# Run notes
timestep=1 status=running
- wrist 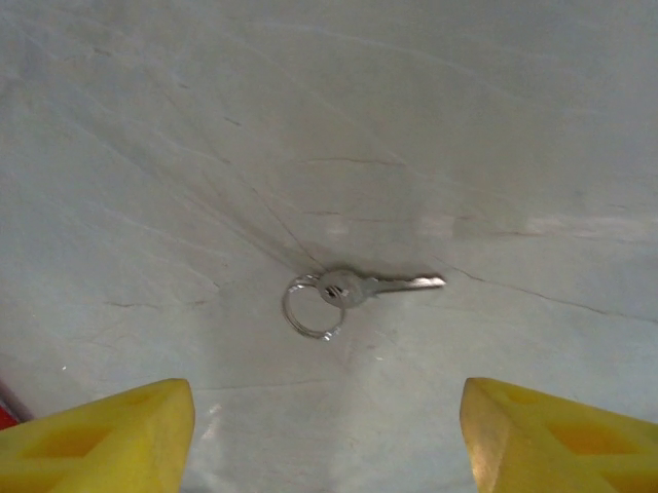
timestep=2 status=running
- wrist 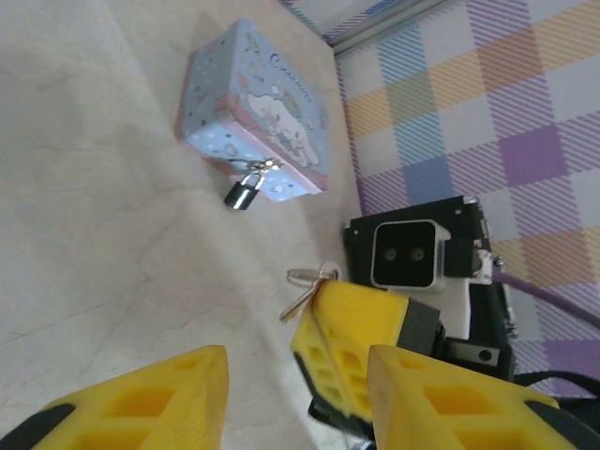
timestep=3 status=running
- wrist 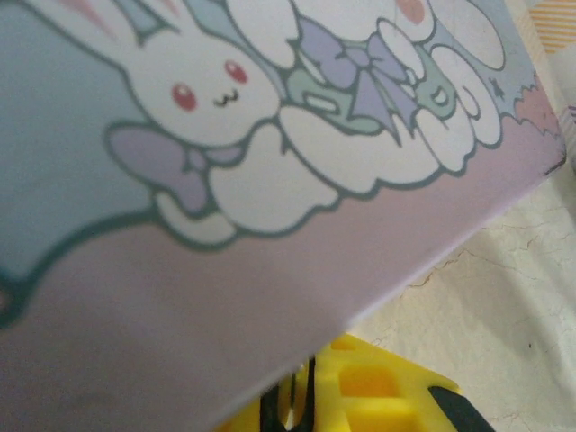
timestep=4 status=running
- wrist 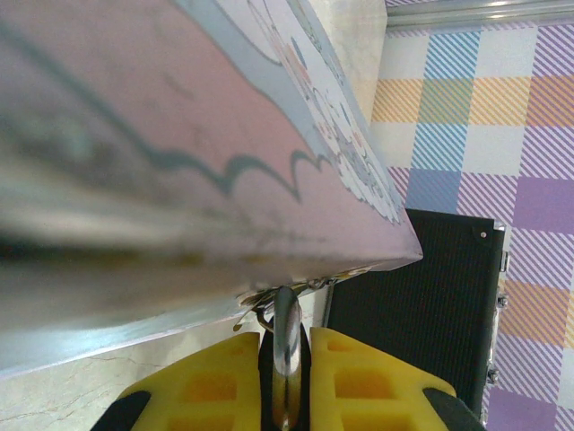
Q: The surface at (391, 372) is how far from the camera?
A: 7.0 cm
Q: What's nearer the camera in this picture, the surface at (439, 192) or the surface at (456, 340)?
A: the surface at (456, 340)
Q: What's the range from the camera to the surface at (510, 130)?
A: 60.5 cm
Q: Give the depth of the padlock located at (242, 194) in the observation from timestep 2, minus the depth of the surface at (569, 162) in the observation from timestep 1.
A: 30.1 cm
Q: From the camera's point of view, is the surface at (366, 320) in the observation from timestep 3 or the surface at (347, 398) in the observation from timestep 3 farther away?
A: the surface at (366, 320) in the observation from timestep 3
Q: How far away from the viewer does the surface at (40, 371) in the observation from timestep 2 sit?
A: 23.2 cm
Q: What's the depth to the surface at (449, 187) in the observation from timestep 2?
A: 69.1 cm
